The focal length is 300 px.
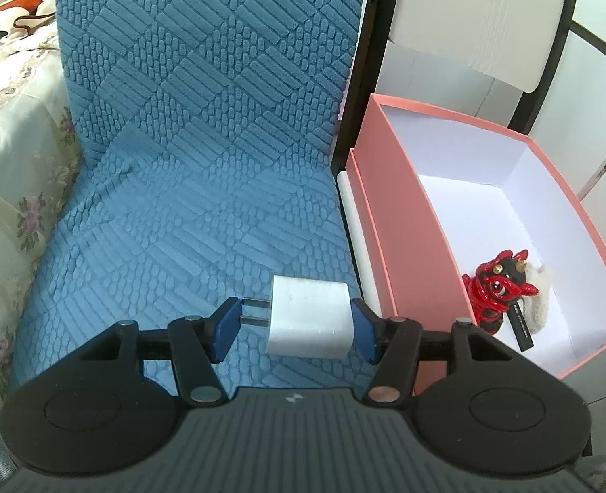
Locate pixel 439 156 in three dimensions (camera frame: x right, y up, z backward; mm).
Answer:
(213, 138, -425)

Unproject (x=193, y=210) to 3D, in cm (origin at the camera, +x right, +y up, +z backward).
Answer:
(-13.2, 4.2, -34.7)

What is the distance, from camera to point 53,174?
292 mm

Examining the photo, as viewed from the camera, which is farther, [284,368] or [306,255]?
[306,255]

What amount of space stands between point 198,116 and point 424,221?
30.2 cm

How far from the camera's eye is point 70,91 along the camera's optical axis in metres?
0.267

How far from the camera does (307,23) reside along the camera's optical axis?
272mm

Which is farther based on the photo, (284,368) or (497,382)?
(284,368)

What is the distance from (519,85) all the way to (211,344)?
0.550m

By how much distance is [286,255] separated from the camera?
331mm

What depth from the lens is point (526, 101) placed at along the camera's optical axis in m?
0.384

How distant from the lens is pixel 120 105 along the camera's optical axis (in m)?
0.312

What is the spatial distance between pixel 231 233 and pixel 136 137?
19.8cm

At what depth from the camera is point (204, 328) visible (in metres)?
0.103

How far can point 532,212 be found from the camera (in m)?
0.409

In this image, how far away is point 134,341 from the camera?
0.078m

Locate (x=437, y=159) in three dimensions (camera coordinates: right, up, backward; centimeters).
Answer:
(21.1, 13.4, -43.0)

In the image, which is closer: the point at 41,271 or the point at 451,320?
the point at 451,320

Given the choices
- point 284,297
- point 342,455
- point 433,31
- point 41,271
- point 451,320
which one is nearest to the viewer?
point 342,455

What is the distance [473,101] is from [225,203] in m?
0.686

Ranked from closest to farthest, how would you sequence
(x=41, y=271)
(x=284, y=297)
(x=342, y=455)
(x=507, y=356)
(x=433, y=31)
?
(x=342, y=455), (x=507, y=356), (x=284, y=297), (x=41, y=271), (x=433, y=31)

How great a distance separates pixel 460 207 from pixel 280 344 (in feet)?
1.327

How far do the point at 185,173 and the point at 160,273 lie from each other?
0.154m
